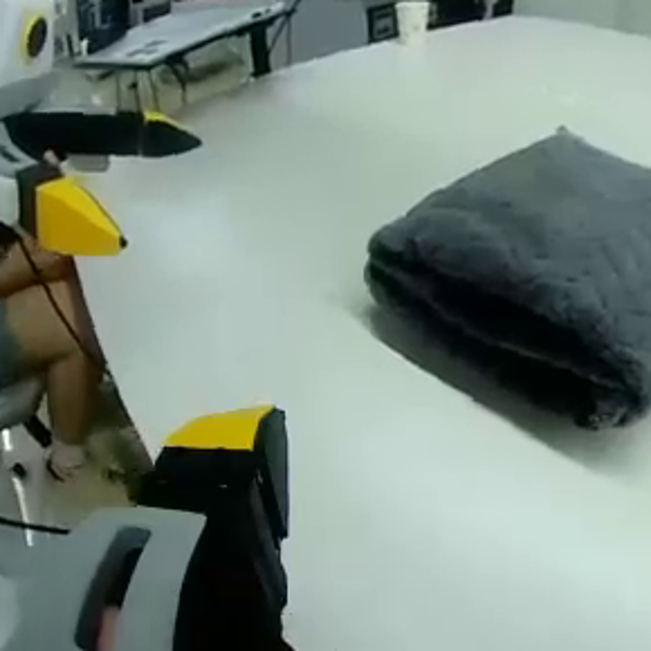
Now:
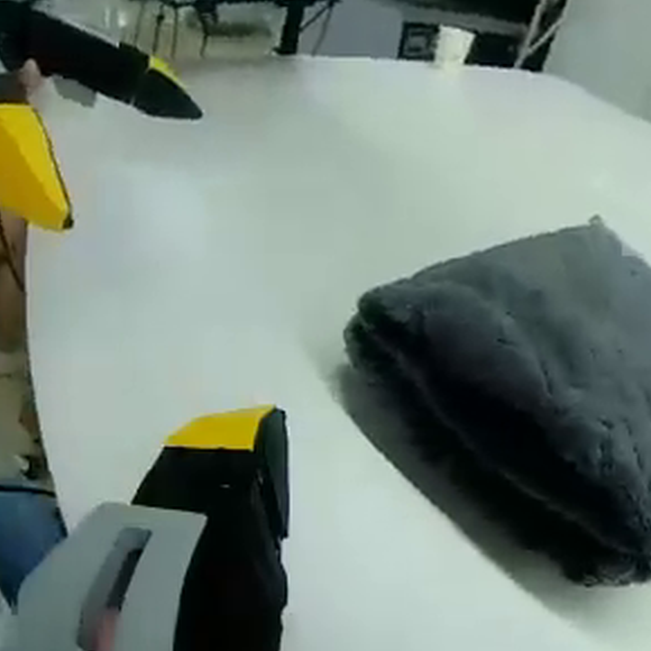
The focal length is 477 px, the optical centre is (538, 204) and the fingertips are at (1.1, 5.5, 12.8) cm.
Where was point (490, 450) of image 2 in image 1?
[487, 329]
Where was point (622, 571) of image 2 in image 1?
[618, 406]
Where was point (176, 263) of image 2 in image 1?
[212, 268]
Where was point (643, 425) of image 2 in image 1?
[603, 275]
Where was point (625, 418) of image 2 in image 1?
[587, 272]
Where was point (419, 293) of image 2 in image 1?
[409, 224]
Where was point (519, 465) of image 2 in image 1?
[510, 333]
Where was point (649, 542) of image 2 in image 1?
[629, 372]
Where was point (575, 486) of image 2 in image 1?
[552, 334]
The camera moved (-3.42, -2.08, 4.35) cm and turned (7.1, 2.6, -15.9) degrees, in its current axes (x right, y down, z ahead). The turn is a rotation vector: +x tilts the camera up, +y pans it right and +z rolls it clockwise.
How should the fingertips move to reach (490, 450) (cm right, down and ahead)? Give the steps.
Match in image 1: (487, 329)
Lens distortion: too large to triangulate
Depth by eye ≈ 16.8 cm
Right of the camera ≈ -1.9 cm
Down from the camera ≈ 9.6 cm
From the fingertips = (right, down, depth) − fingertips = (-1.9, 9.6, 16.8) − (1.1, 5.5, 12.8) = (-3.0, 4.1, 4.0) cm
Between the fingers? no
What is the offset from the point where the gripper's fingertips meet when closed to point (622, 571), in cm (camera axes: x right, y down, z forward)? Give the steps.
Match in image 1: (618, 406)
Lens distortion: too large to triangulate
Depth by eye ≈ 13.6 cm
Right of the camera ≈ 3.1 cm
Down from the camera ≈ 13.6 cm
From the fingertips = (right, down, depth) − fingertips = (3.1, 13.6, 13.6) − (1.1, 5.5, 12.8) = (2.0, 8.1, 0.8) cm
Between the fingers? no
